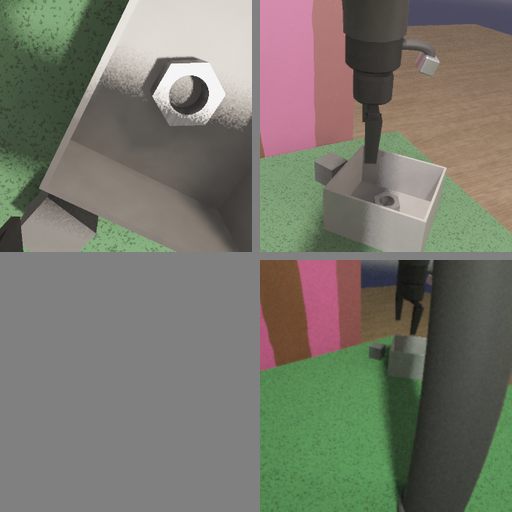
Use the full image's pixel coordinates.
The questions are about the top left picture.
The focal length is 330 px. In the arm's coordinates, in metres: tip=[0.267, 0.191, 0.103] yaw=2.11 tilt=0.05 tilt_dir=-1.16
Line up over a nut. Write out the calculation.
Nut: pixel (201, 105)
Going straight down, the gripper lands at: (146, 135)
Offset right in the picture ≈ 0.032 m
Offset up in the picture ≈ 0.025 m
Picture right, in the arm's axes = (cos(yaw), sin(yaw)) = (cos(2.11), sin(2.11)) = (-0.513, 0.858)
Picture up, in the arm's axes = (-sin(yaw), cos(yaw)) = (-0.858, -0.513)
Move = offset right × picture right + offset up × picture up = 0.032 × (-0.513, 0.858) + 0.025 × (-0.858, -0.513) = (-0.038, 0.015) m
New position = tip + move = (0.267, 0.191) + (-0.038, 0.015) = (0.229, 0.206) m
Length of the move = √((-0.038)² + 0.015²) = 0.041 m
Already lined up (within 0.02 m)? 0.041 ≥ 0.02, so no
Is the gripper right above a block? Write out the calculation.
Block: pixel (56, 228)
Going straight down, the gripper lands at: (146, 135)
Offset right in the picture ≈ -0.060 m
Offset up in the picture ≈ -0.053 m
Picture right, in the arm's axes = (cos(yaw), sin(yaw)) = (cos(2.11), sin(2.11)) = (-0.513, 0.858)
Picture up, in the arm's axes = (-sin(yaw), cos(yaw)) = (-0.858, -0.513)
Move = offset right × picture right + offset up × picture up = -0.060 × (-0.513, 0.858) + (-0.053) × (-0.858, -0.513) = (0.076, -0.024) m
New position = tip + move = (0.267, 0.191) + (0.076, -0.024) = (0.343, 0.167) m
Length of the move = √(0.076² + (-0.024)²) = 0.080 m
Lined up (within 0.02 m)? 0.080 ≥ 0.02, so no
